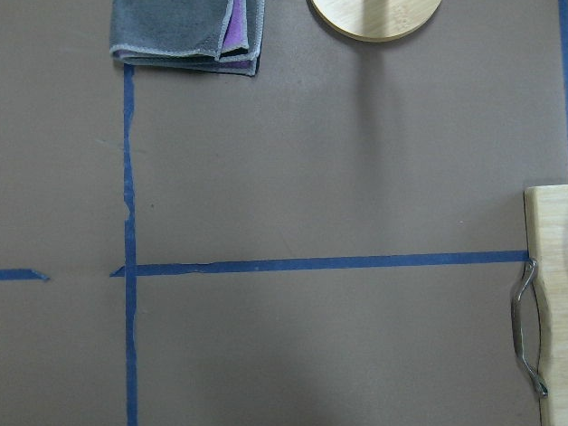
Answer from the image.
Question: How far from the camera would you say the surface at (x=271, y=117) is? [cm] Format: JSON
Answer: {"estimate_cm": 38.0}

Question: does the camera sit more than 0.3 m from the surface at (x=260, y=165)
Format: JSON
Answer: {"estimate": true}

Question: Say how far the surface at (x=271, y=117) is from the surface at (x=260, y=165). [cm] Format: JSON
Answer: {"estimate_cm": 4.6}

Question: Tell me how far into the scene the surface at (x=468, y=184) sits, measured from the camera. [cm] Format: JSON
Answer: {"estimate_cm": 37.5}

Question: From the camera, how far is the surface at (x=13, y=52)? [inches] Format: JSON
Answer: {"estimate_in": 15.2}

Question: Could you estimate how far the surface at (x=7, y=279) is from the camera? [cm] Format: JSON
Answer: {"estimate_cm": 37.8}

